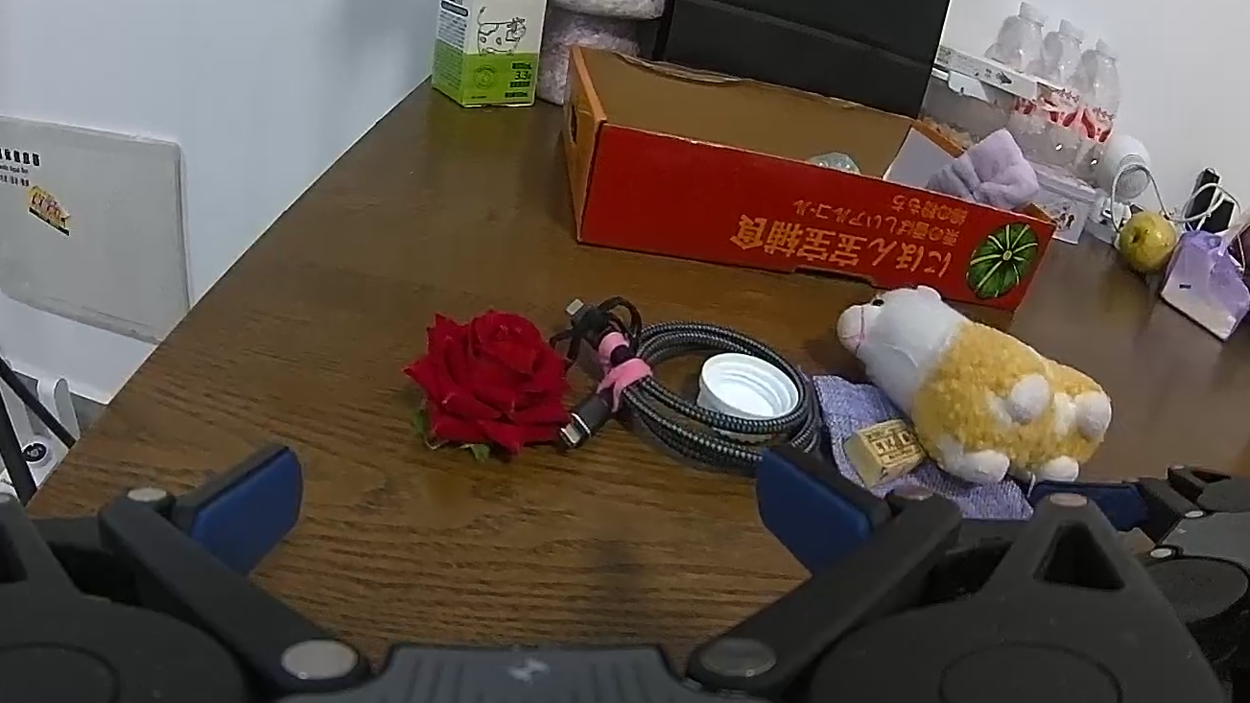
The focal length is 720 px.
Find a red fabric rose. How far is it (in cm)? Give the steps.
Position in the image: (488, 378)
Edges: (418, 383), (565, 380)
Span in the image = sqrt((565 - 418)**2 + (383 - 380)**2) = 147 px
Actual span ~ 5.0 cm
Depth = focal length * actual span / span in the image = 720 * 5.0 / 147 = 24.5 cm
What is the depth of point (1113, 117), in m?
0.612
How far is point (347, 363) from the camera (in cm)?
27.6
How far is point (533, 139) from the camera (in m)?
0.552
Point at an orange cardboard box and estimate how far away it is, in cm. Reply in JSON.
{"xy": [691, 165], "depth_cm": 37.1}
